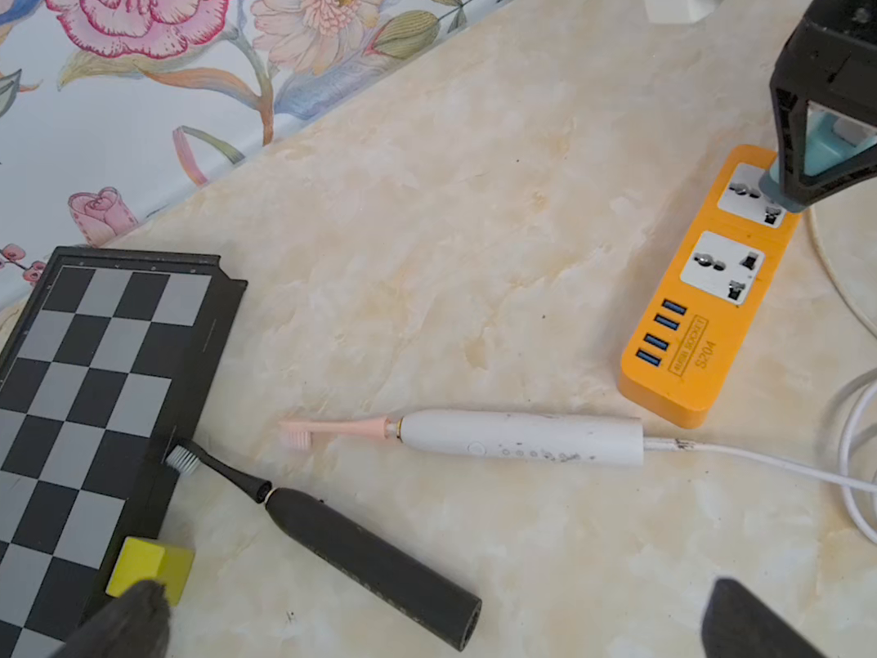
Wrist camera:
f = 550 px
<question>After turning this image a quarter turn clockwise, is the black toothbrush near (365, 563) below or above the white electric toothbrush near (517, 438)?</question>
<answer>above</answer>
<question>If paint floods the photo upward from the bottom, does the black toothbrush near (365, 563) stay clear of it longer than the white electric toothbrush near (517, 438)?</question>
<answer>no</answer>
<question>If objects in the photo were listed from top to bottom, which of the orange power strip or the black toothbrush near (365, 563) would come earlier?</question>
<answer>the orange power strip</answer>
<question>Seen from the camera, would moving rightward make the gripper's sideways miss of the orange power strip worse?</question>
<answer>no</answer>
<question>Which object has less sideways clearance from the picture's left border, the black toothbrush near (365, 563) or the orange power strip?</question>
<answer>the black toothbrush</answer>
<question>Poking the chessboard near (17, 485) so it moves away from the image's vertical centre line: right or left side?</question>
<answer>right</answer>
